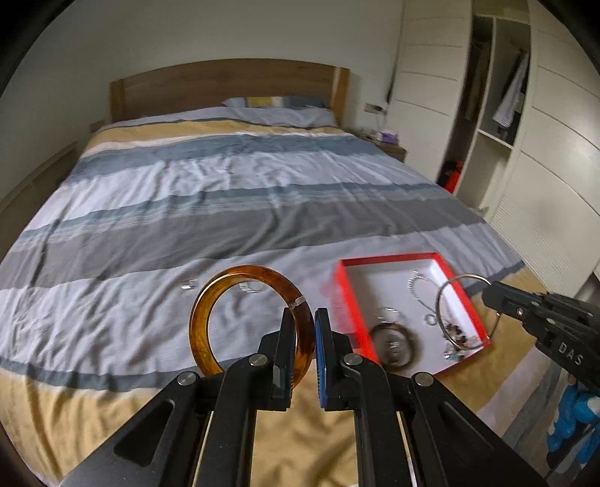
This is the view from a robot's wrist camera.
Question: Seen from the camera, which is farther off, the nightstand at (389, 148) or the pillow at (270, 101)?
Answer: The farther one is the nightstand.

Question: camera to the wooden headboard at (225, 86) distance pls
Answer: Close to 1248mm.

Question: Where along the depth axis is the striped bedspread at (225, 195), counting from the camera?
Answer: Looks like 543mm.

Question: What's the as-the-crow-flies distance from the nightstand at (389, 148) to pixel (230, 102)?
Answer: ~1274mm

